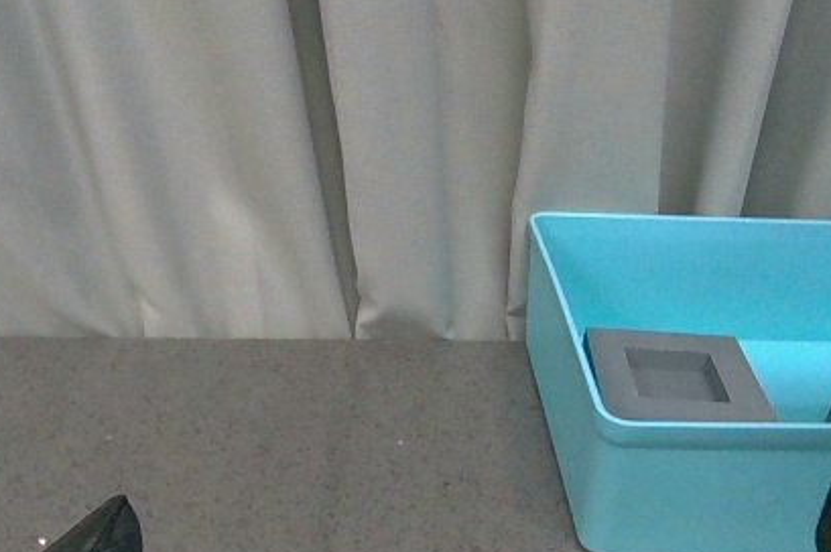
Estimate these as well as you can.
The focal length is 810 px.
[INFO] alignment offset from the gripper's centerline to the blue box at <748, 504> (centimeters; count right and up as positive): +17.4, -20.4
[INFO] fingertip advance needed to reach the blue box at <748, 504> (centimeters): 24.6
